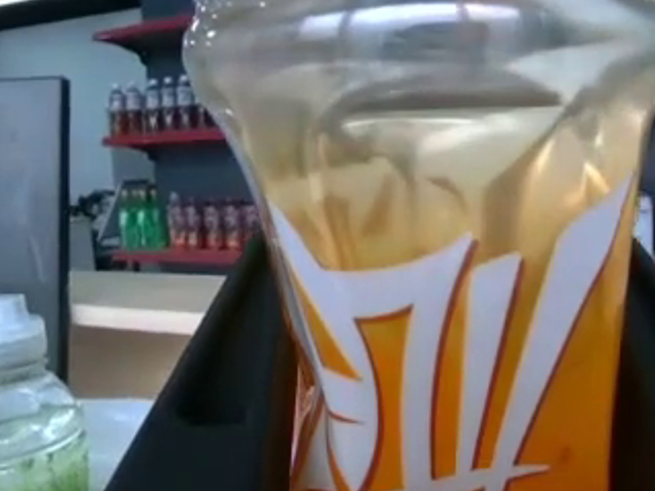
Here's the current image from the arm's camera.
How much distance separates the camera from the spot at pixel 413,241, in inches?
3.1 in.
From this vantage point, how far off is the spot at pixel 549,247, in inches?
3.1 in.
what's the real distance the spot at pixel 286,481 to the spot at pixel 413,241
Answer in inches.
1.5 in.
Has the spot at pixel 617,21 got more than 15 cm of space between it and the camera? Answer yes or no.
No.
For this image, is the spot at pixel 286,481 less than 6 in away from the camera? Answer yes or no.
Yes.
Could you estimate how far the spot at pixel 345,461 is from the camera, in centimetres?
8.6 cm.
